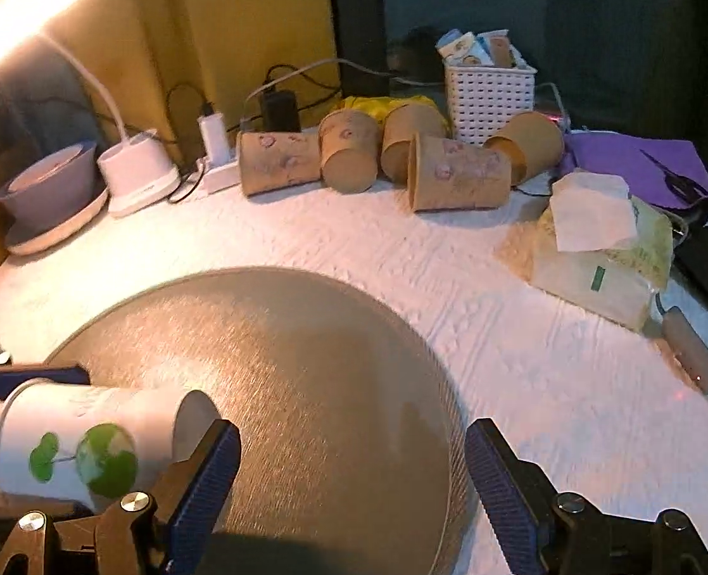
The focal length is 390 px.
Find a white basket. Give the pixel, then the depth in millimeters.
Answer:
(488, 93), 380 millimeters

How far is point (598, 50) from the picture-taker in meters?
0.539

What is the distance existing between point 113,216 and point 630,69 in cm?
97.2

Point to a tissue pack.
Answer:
(599, 248)

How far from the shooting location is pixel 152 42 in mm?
369

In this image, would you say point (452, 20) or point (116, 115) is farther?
point (452, 20)

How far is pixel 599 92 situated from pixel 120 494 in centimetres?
88.5

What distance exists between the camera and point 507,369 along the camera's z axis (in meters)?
0.206

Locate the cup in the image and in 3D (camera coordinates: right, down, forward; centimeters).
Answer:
(86, 444), at (-8.5, 4.8, 9.4)

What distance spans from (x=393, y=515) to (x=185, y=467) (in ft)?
0.333

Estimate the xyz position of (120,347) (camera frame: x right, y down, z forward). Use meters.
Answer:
(-0.172, 0.041, 0.247)

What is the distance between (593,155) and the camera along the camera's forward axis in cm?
35.3

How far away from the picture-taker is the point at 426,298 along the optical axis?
0.849 ft

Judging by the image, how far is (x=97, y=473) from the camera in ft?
0.298

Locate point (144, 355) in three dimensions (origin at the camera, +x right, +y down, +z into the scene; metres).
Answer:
(-0.145, 0.045, 0.238)

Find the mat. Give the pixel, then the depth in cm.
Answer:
(308, 413), 19.5 cm

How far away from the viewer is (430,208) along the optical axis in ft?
1.089

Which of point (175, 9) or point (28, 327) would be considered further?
point (175, 9)

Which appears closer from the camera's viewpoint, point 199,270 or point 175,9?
point 199,270

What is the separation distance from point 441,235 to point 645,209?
0.172m

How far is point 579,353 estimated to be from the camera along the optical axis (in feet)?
0.675
